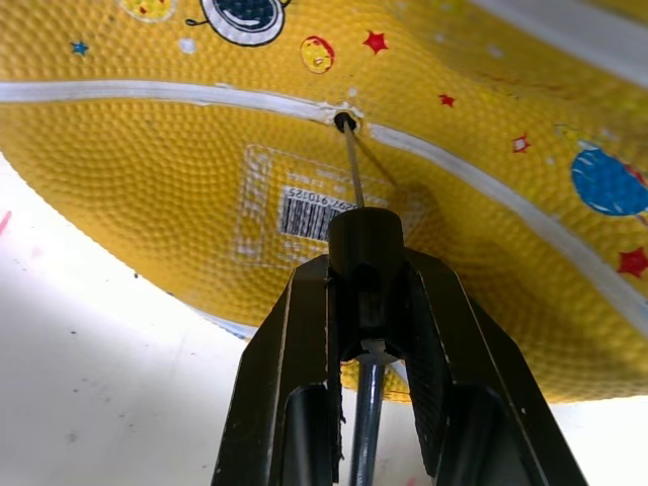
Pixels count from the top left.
Give me the range from the camera to the spot at (542, 180). (Unit: m) 0.085
Compare the depth of the spot at (291, 224) and the spot at (621, 148). Which is farther? spot at (291, 224)
In this picture, how far from the camera is the spot at (73, 412)? (Unit: m) 0.188
Which of these is closer to the viewer: the spot at (116, 417) or the spot at (560, 291)? spot at (560, 291)
how far away is the spot at (50, 102) from the camera in this shot
(Unit: m) 0.092
What is the true 3D distance from the spot at (73, 412) to the spot at (542, 180)? (Unit: m) 0.217
